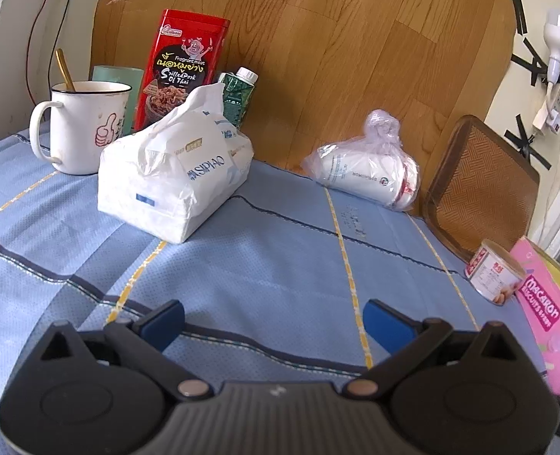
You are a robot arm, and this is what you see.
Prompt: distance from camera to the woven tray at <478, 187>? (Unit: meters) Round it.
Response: 0.47

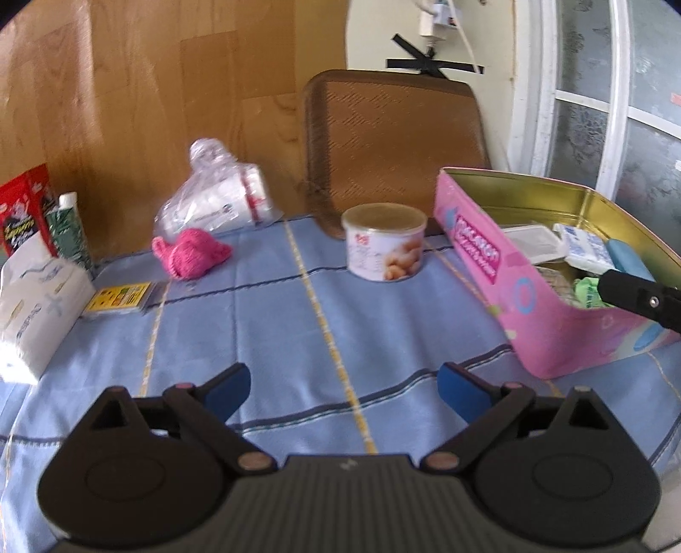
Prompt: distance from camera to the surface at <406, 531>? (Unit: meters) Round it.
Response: 0.04

